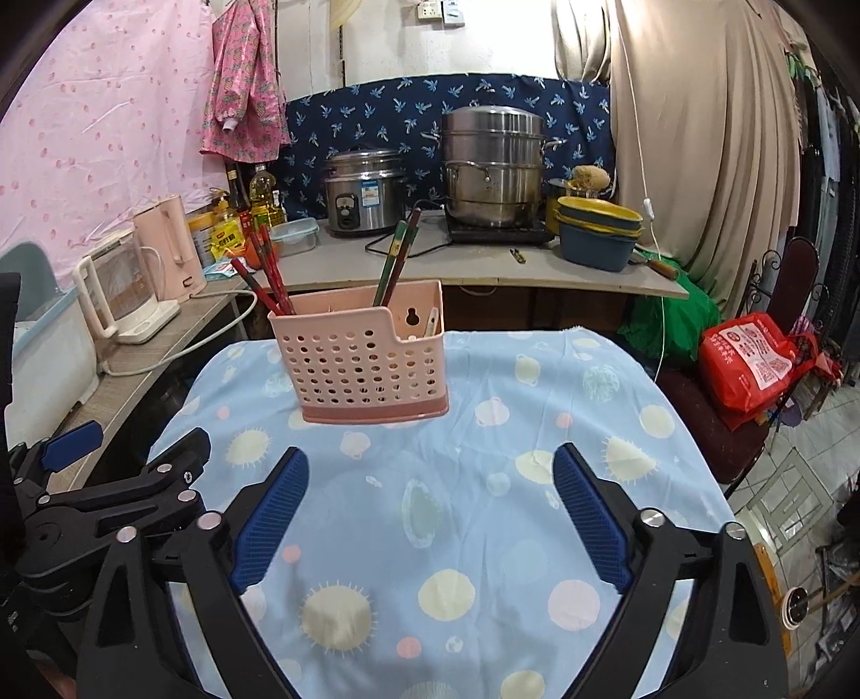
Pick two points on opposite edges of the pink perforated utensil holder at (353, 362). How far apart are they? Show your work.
Actual size ≈ 15.9 cm
Opposite edges: (353, 288), (368, 423)
Size in the image = √((368 − 353)² + (423 − 288)²) = 136 px
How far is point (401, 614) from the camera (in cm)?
21.2
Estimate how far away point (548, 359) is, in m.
0.423
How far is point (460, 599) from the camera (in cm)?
22.2
